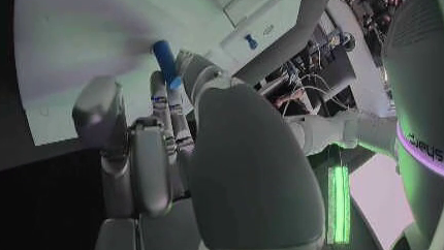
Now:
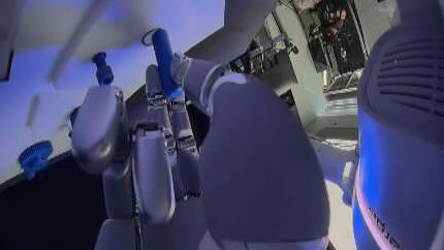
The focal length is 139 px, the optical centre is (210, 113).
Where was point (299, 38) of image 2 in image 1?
[355, 31]
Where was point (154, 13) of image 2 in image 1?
[271, 19]
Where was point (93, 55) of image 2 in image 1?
[245, 35]
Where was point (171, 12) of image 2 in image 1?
[277, 19]
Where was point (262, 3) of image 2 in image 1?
[317, 7]
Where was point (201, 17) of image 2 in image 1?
[286, 21]
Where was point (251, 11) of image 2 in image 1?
[310, 14]
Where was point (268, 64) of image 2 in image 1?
[326, 61]
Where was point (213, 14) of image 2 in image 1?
[291, 19]
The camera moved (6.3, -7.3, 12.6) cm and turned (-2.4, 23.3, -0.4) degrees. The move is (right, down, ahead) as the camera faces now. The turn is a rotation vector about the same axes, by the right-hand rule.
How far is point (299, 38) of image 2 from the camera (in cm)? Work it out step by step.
Same point in image 1: (355, 31)
Lens distortion: too large to triangulate
Estimated depth ≈ 226.9 cm
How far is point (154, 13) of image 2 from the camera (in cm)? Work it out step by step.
Same point in image 1: (271, 19)
Lens distortion: too large to triangulate
Estimated depth ≈ 9.6 cm
